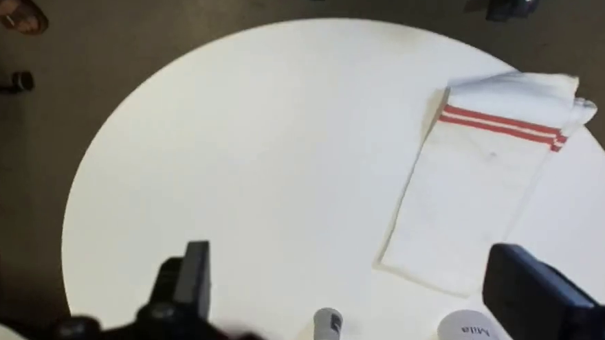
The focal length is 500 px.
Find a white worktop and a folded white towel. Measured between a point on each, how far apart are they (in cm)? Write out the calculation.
White worktop: pixel (251, 154), depth: about 75.9 cm
Folded white towel: pixel (463, 203), depth: about 69.4 cm
Gap in the image plane: about 30.1 cm
Depth gap = 75.9 - 69.4 = 6.5 cm
Distance = sqrt(gap in the image plane^2 + depth gap^2) = sqrt(30.1^2 + 6.5^2) = 30.8 cm
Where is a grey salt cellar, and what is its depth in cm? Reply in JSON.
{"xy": [328, 329], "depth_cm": 77.3}
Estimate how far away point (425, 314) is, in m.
0.777
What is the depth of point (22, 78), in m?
1.660
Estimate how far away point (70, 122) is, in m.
1.695
